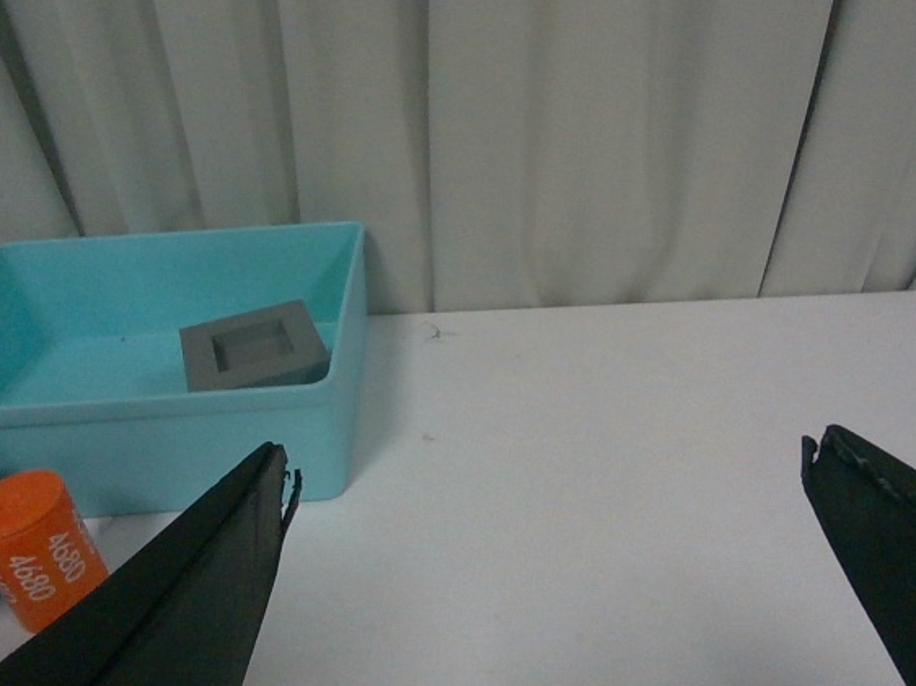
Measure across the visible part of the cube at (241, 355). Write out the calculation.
True size: about 8.8 cm
Edge pixels: (185, 370), (318, 337)
Apparent size = sqrt((318 - 185)^2 + (370 - 337)^2) = 137 px
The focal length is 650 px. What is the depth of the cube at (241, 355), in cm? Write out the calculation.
Depth = focal length * true size / apparent size = 650 * 8.8 / 137 = 41.8 cm
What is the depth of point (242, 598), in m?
0.084
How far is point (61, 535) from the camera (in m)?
0.332
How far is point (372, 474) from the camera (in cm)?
45.2
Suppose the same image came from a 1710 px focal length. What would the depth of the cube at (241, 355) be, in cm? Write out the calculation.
Depth = focal length * true size / apparent size = 1710 * 8.8 / 137 = 109.8 cm
